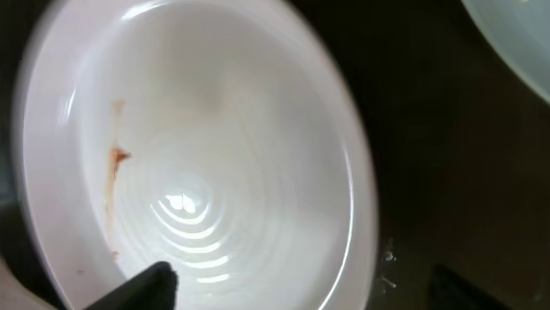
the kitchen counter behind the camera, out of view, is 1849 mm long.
### What depth does the camera see pixel 64,19 at? I need it in m. Tell me briefly.
Along the camera's viewing axis, pixel 64,19 is 0.195 meters out.

### Distance between the smeared plate at 215,152 and pixel 447,229 please
I need it in m. Answer in a sentence.
Pixel 447,229 lies at a distance from the smeared plate at 215,152 of about 0.099 meters.

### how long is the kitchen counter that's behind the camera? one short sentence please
the kitchen counter is 1849 mm long.

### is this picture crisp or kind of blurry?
kind of blurry

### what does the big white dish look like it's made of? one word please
ceramic

### How much farther off is the smeared plate at 215,152 than the spot at 446,196? I need it in m. Answer in a sentence.
The camera's distance to the smeared plate at 215,152 is greater than its distance to the spot at 446,196 by 0.043 meters.

### How much distance separates the camera from pixel 348,219? I need it in m. Tell me briefly.
The distance between the lens and pixel 348,219 is 0.136 meters.

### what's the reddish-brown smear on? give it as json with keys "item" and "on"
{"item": "reddish-brown smear", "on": "white dish"}

